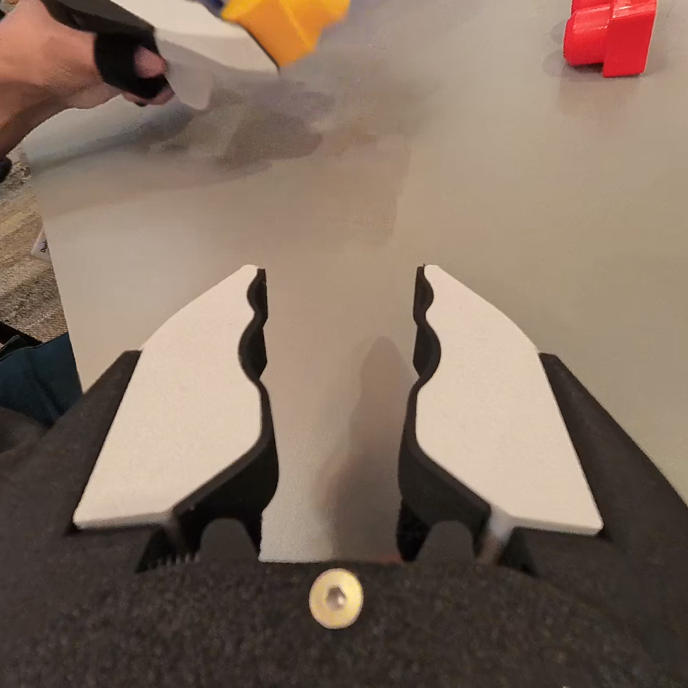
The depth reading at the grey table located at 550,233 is 7.5 in.
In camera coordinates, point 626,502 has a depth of 2.6 in.
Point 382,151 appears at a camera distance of 9.4 in.
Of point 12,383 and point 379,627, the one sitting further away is point 12,383.
